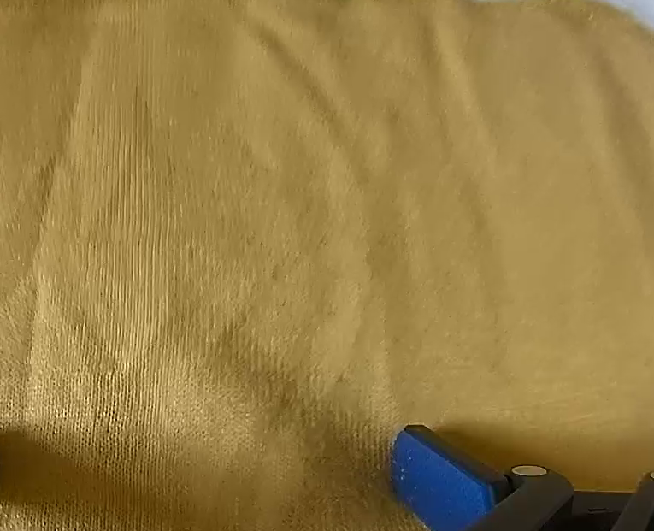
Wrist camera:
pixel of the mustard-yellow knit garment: (239, 227)
